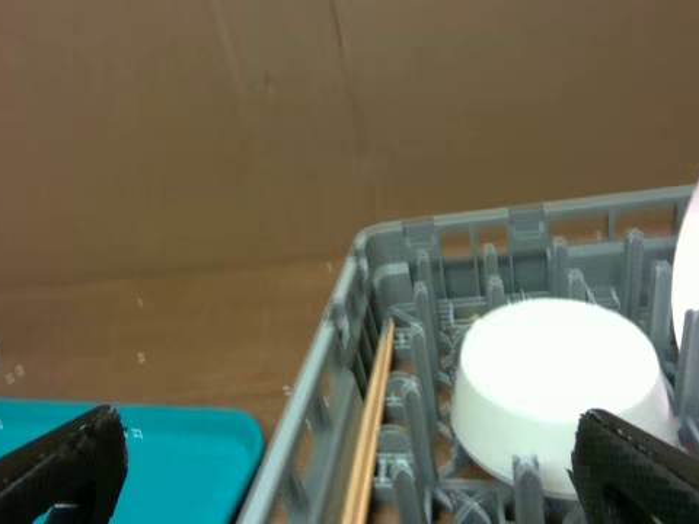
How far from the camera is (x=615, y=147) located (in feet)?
1.746

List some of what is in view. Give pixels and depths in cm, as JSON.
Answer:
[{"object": "cardboard wall", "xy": [251, 117], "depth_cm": 60.7}, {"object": "white bowl", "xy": [557, 382], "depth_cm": 23.1}, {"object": "wooden stick", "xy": [367, 424], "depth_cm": 32.4}]

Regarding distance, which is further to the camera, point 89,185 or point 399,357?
point 89,185

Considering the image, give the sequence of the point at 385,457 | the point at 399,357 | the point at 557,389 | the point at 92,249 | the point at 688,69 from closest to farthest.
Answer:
1. the point at 557,389
2. the point at 385,457
3. the point at 399,357
4. the point at 688,69
5. the point at 92,249

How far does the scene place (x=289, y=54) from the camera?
563 millimetres

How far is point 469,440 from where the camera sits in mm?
253

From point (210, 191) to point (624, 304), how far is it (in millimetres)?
524

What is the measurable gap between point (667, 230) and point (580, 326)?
0.704 ft

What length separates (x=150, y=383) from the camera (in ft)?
1.558

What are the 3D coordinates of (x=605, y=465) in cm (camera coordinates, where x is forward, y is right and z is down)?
(8.4, 4.6, 3.6)

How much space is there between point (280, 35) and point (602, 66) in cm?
36.1

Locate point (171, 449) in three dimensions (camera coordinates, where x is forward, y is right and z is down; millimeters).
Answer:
(380, -144, 151)

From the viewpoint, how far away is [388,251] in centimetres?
44.9

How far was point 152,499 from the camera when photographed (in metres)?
0.335

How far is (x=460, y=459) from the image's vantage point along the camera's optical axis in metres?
0.286

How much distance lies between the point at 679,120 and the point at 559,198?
0.143 m

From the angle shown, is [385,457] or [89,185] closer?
[385,457]

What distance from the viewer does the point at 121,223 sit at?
725 millimetres
